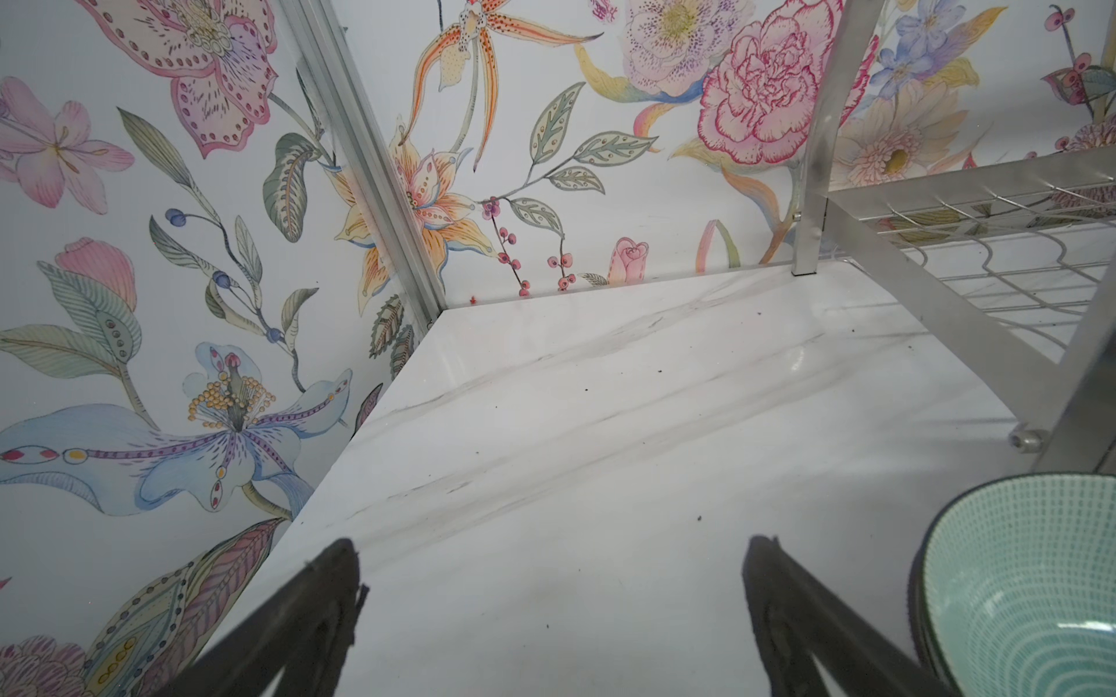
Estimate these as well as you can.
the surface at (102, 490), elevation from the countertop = 7.5 cm
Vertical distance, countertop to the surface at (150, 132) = 24.0 cm
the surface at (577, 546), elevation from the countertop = 0.0 cm
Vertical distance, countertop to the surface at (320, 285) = 9.4 cm
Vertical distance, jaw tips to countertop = 12.0 cm
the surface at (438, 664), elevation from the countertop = 0.0 cm
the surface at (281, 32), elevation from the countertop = 29.8 cm
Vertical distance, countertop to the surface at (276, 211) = 16.7 cm
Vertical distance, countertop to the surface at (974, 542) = 4.6 cm
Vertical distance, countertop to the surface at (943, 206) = 4.2 cm
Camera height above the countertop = 21.1 cm
